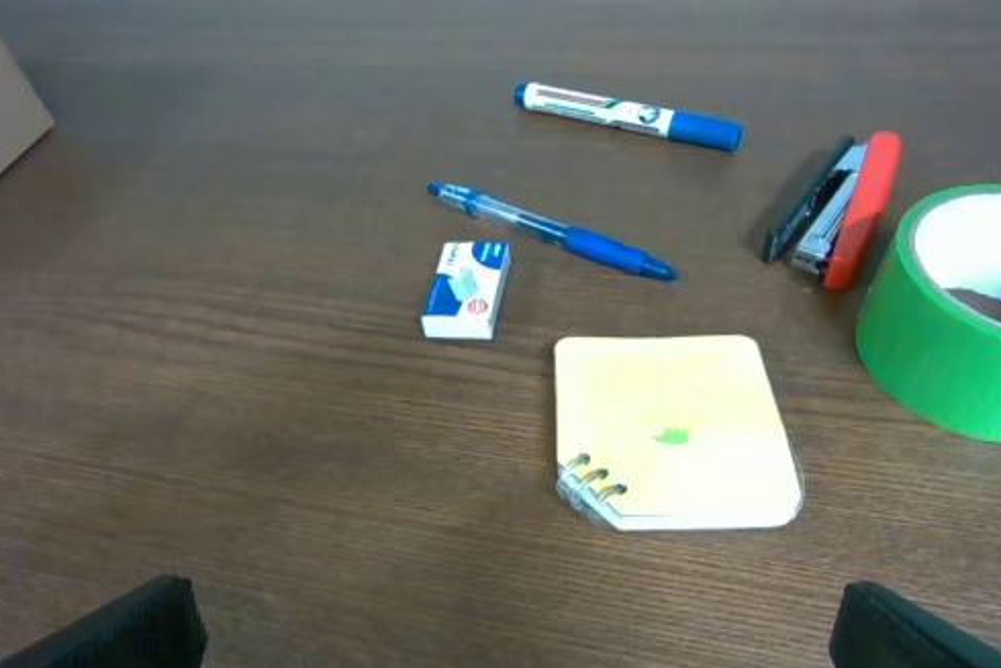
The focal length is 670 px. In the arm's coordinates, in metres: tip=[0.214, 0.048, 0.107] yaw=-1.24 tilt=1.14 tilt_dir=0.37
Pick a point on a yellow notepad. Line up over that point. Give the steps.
Yellow notepad: pixel (679, 432)
Where the gripper would land: below the picture
Error right in the picture ~ 0.049 m
Error up in the picture ~ 0.104 m
Picture right, in the arm's axes = (cos(yaw), sin(yaw)) = (cos(-1.24), sin(-1.24)) = (0.325, -0.946)
Picture up, in the arm's axes = (-sin(yaw), cos(yaw)) = (0.946, 0.325)
Move = error right * picture right + error up * picture up = 0.049 * (0.325, -0.946) + 0.104 * (0.946, 0.325) = (0.114, -0.013) m
Goal = tip + move = (0.214, 0.048) + (0.114, -0.013) = (0.328, 0.035) m
Length of the move = sqrt(0.114**2 + (-0.013)**2) = 0.115 m
Already lined up (within 0.02 m)? 0.115 >= 0.02, so no
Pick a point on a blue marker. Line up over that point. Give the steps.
Blue marker: pixel (628, 115)
Where the gripper would land: below the picture
Error right in the picture ~ 0.052 m
Error up in the picture ~ 0.327 m
Picture right, in the arm's axes = (cos(yaw), sin(yaw)) = (cos(-1.24), sin(-1.24)) = (0.325, -0.946)
Picture up, in the arm's axes = (-sin(yaw), cos(yaw)) = (0.946, 0.325)
Move = error right * picture right + error up * picture up = 0.052 * (0.325, -0.946) + 0.327 * (0.946, 0.325) = (0.326, 0.057) m
Goal = tip + move = (0.214, 0.048) + (0.326, 0.057) = (0.540, 0.105) m
Length of the move = sqrt(0.326**2 + 0.057**2) = 0.331 m
Already lined up (within 0.02 m)? 0.331 >= 0.02, so no
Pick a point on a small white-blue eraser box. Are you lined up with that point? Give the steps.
Small white-blue eraser box: pixel (466, 289)
Where the gripper would land: below the picture
Error right in the picture ~ -0.033 m
Error up in the picture ~ 0.182 m
Picture right, in the arm's axes = (cos(yaw), sin(yaw)) = (cos(-1.24), sin(-1.24)) = (0.325, -0.946)
Picture up, in the arm's axes = (-sin(yaw), cos(yaw)) = (0.946, 0.325)
Move = error right * picture right + error up * picture up = -0.033 * (0.325, -0.946) + 0.182 * (0.946, 0.325) = (0.161, 0.090) m
Goal = tip + move = (0.214, 0.048) + (0.161, 0.090) = (0.375, 0.138) m
Length of the move = sqrt(0.161**2 + 0.090**2) = 0.184 m
Lined up (within 0.02 m)? 0.184 >= 0.02, so no
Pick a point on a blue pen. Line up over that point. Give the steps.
Blue pen: pixel (550, 229)
Where the gripper would land: below the picture
Error right in the picture ~ 0.004 m
Error up in the picture ~ 0.231 m
Picture right, in the arm's axes = (cos(yaw), sin(yaw)) = (cos(-1.24), sin(-1.24)) = (0.325, -0.946)
Picture up, in the arm's axes = (-sin(yaw), cos(yaw)) = (0.946, 0.325)
Move = error right * picture right + error up * picture up = 0.004 * (0.325, -0.946) + 0.231 * (0.946, 0.325) = (0.220, 0.071) m
Goal = tip + move = (0.214, 0.048) + (0.220, 0.071) = (0.434, 0.119) m
Length of the move = sqrt(0.220**2 + 0.071**2) = 0.231 m
Already lined up (within 0.02 m)? 0.231 >= 0.02, so no
